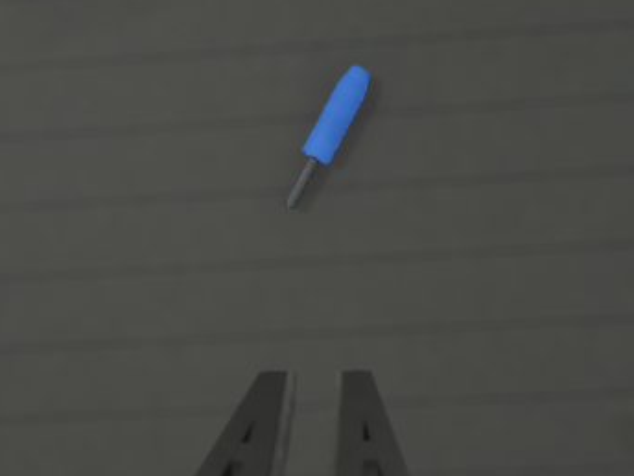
The camera sees the plug located at x=330, y=128 at a depth of 22 cm.
From the viewpoint of this photo, pixel x=153, y=475 is 23 cm away.
From the lens, pixel x=448, y=67 is about 22 cm away.
Pixel x=299, y=345 appears at a camera distance of 22 cm.
Seen from the camera, pixel x=472, y=414 lies at a depth of 22 cm.
A string stretched from pixel x=153, y=475 to the plug located at x=330, y=128 would measure 13 cm.
